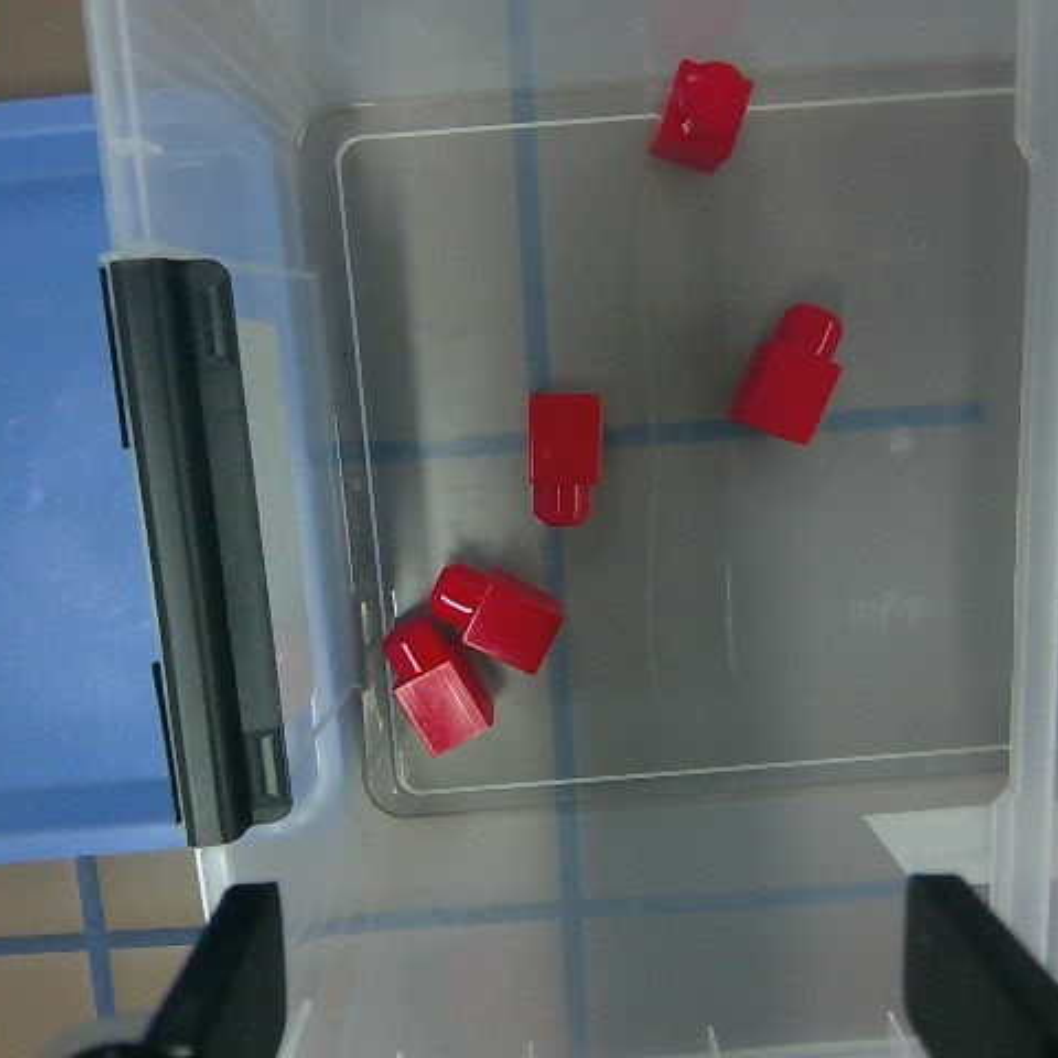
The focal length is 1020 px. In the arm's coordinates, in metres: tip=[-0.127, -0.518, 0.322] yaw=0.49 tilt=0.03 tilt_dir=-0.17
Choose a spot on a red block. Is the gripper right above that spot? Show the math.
Red block: pixel (510, 618)
Going straight down, the gripper lands at: (526, 570)
Error right in the image ~ -0.009 m
Error up in the image ~ -0.015 m
Image right, in the arm's axes = (cos(yaw), sin(yaw)) = (cos(0.49), sin(0.49)) = (0.882, 0.471)
Image up, in the arm's axes = (-sin(yaw), cos(yaw)) = (-0.471, 0.882)
Move = error right * image right + error up * image up = -0.009 * (0.882, 0.471) + (-0.015) * (-0.471, 0.882) = (-0.001, -0.017) m
Target = tip + move = (-0.127, -0.518) + (-0.001, -0.017) = (-0.128, -0.535) m
Length of the move = sqrt((-0.001)**2 + (-0.017)**2) = 0.017 m
Lined up (within 0.02 m)? 0.017 < 0.02, so yes
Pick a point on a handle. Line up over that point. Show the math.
Handle: pixel (166, 307)
Going straight down, the gripper lands at: (526, 570)
Error right in the image ~ -0.104 m
Error up in the image ~ 0.107 m
Image right, in the arm's axes = (cos(yaw), sin(yaw)) = (cos(0.49), sin(0.49)) = (0.882, 0.471)
Image up, in the arm's axes = (-sin(yaw), cos(yaw)) = (-0.471, 0.882)
Move = error right * image right + error up * image up = -0.104 * (0.882, 0.471) + 0.107 * (-0.471, 0.882) = (-0.142, 0.045) m
Target = tip + move = (-0.127, -0.518) + (-0.142, 0.045) = (-0.269, -0.473) m
Length of the move = sqrt((-0.142)**2 + 0.045**2) = 0.149 m
Lined up before the move (within 0.02 m)? 0.149 >= 0.02, so no
